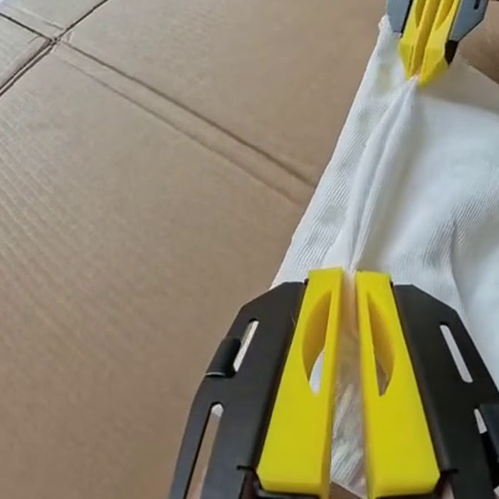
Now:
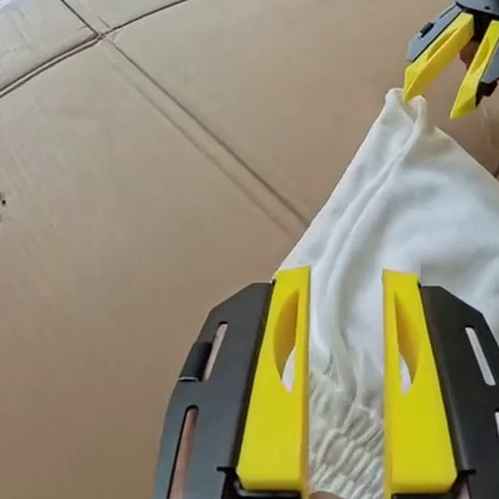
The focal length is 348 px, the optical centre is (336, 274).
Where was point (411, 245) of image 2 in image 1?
[439, 185]
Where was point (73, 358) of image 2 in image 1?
[90, 386]
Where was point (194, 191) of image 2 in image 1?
[181, 176]
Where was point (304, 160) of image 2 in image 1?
[298, 115]
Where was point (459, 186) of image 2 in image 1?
[481, 114]
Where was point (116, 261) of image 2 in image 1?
[112, 272]
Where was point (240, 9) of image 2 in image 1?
out of view
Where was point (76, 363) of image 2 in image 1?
[94, 390]
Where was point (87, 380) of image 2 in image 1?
[109, 406]
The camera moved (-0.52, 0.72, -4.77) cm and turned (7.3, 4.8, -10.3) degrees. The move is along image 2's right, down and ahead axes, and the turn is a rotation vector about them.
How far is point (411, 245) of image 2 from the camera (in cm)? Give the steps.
Same point in image 1: (439, 185)
Lens distortion: small
With the camera's turn undone = (439, 185) rotated by (-7.3, -4.8, 10.3) degrees = (416, 248)
Disparity in x = 416 - 411 = 5 px, too small to triangulate
Depth ≈ 36.2 cm
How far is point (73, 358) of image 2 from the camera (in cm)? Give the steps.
Same point in image 1: (90, 386)
Lens distortion: too large to triangulate
Depth ≈ 27.1 cm
